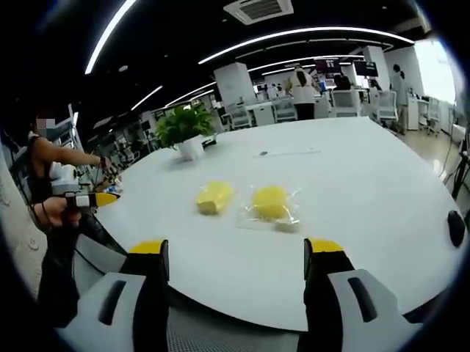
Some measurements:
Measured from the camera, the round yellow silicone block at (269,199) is 33 cm away.
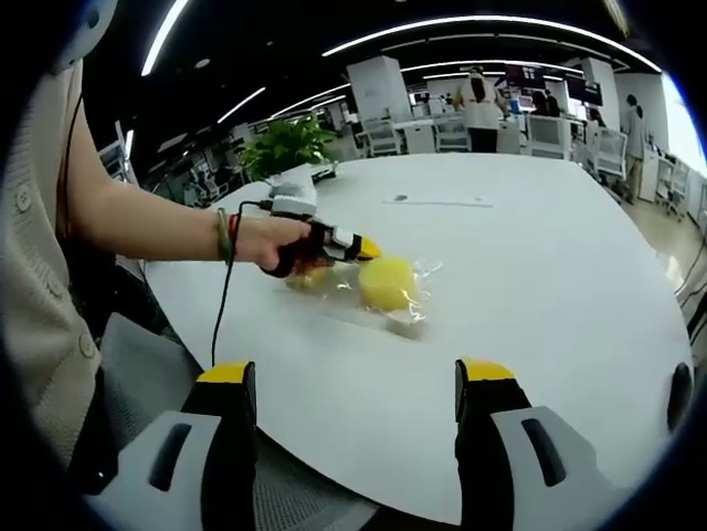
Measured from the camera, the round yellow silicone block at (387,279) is 31 cm away.
